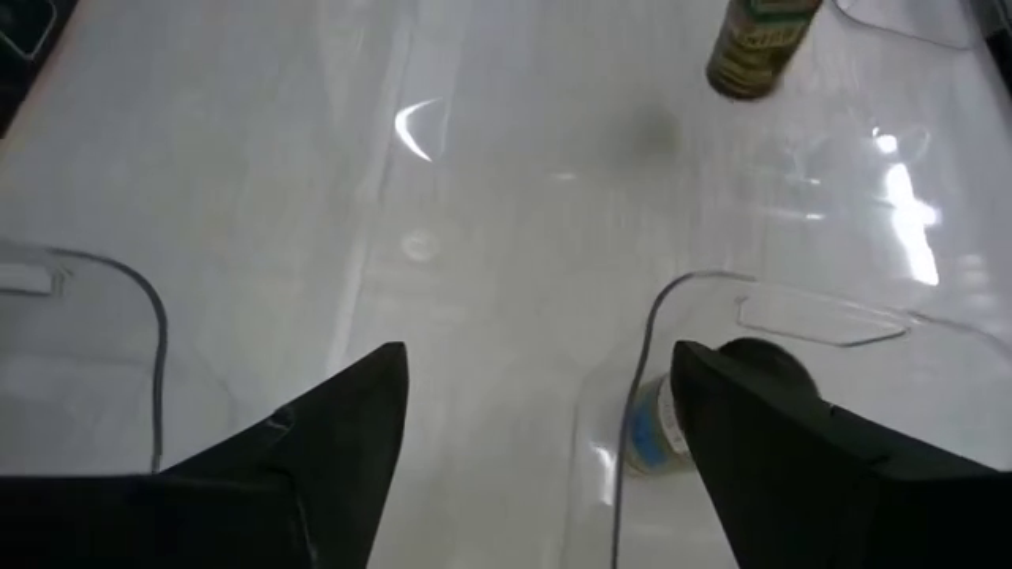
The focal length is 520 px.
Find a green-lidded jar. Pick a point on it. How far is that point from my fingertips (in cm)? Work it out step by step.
Where the fingertips would meet: at (552, 371), depth ≈ 10.9 cm
Green-lidded jar: at (764, 30), depth ≈ 28.8 cm
Forward = object depth − fingertip depth = 28.8 − 10.9 = 17.9 cm
Right of the fingertips ≈ 13.7 cm
Down from the fingertips ≈ -16.1 cm
Straight-line distance = √(forward² + right² + down²) = √(17.9² + 13.7² + (-16.1)²) = 27.7 cm
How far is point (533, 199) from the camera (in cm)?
32.5
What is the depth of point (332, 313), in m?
0.274
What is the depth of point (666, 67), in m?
0.391
